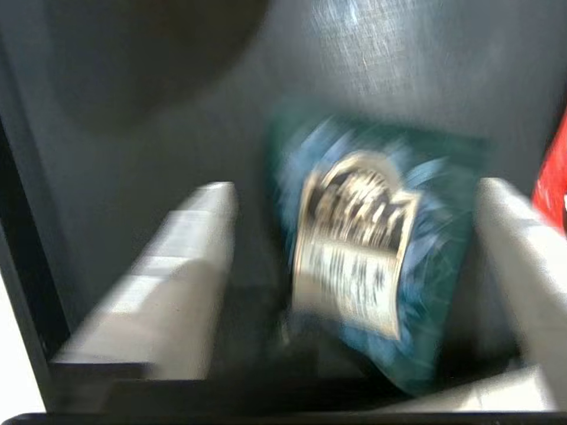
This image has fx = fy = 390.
- closer: the surface at column 386, row 225 or the surface at column 59, row 115: The surface at column 386, row 225
- depth reading for the surface at column 151, row 219: 0.146 m
- real distance the surface at column 151, row 219 to the surface at column 59, row 115: 0.048 m
- estimated depth of the surface at column 471, row 156: 0.131 m
